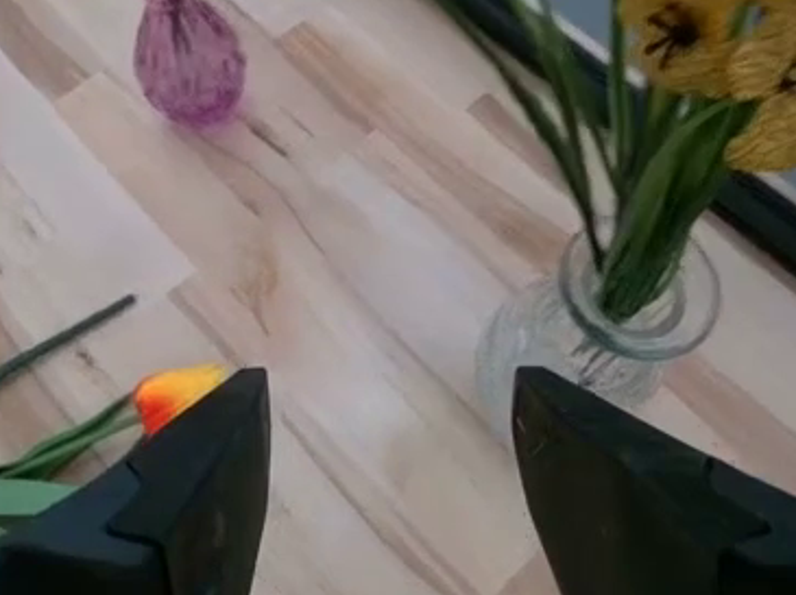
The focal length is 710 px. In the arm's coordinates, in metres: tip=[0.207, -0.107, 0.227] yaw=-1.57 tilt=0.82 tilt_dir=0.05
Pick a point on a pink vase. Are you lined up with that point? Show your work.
Pink vase: at (188, 55)
Where the gripper would land if lowered vertically: (376, 551)
Gap right in the picture ≈ -0.090 m
Gap up in the picture ≈ 0.234 m
Picture right, in the arm's axes = (cos(yaw), sin(yaw)) = (cos(-1.57), sin(-1.57)) = (0.001, -1.000)
Picture up, in the arm's axes = (-sin(yaw), cos(yaw)) = (1.000, 0.001)
Move = gap right · picture right + gap up · picture up = -0.090 · (0.001, -1.000) + 0.234 · (1.000, 0.001) = (0.234, 0.090) m
Target = tip + move = (0.207, -0.107) + (0.234, 0.090) = (0.441, -0.017) m
Distance to move = √(0.234² + 0.090²) = 0.251 m
Lined up (within 0.02 m)? 0.251 ≥ 0.02, so no
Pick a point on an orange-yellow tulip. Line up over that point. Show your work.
Orange-yellow tulip: at (173, 389)
Where the gripper would land if lowered vertically: (376, 551)
Gap right in the picture ≈ -0.090 m
Gap up in the picture ≈ 0.067 m
Picture right, in the arm's axes = (cos(yaw), sin(yaw)) = (cos(-1.57), sin(-1.57)) = (0.001, -1.000)
Picture up, in the arm's axes = (-sin(yaw), cos(yaw)) = (1.000, 0.001)
Move = gap right · picture right + gap up · picture up = -0.090 · (0.001, -1.000) + 0.067 · (1.000, 0.001) = (0.067, 0.090) m
Target = tip + move = (0.207, -0.107) + (0.067, 0.090) = (0.274, -0.017) m
Distance to move = √(0.067² + 0.090²) = 0.112 m
Already lined up (within 0.02 m)? 0.112 ≥ 0.02, so no
